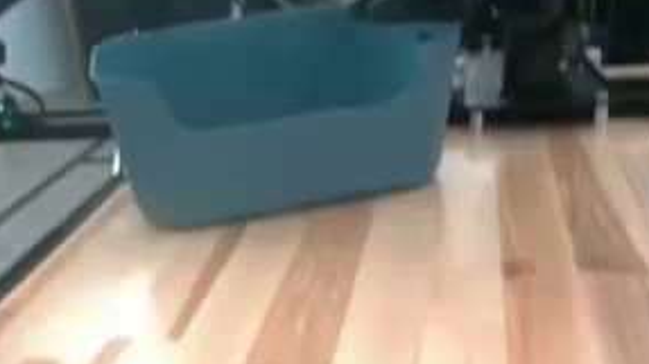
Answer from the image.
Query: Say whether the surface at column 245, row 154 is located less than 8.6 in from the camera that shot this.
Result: no
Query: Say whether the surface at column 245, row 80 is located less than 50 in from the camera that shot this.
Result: yes
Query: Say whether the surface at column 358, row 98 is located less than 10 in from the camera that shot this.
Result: no
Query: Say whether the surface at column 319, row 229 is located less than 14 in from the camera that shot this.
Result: no
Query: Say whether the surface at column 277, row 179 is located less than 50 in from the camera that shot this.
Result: yes
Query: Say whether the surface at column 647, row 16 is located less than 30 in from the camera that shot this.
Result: no
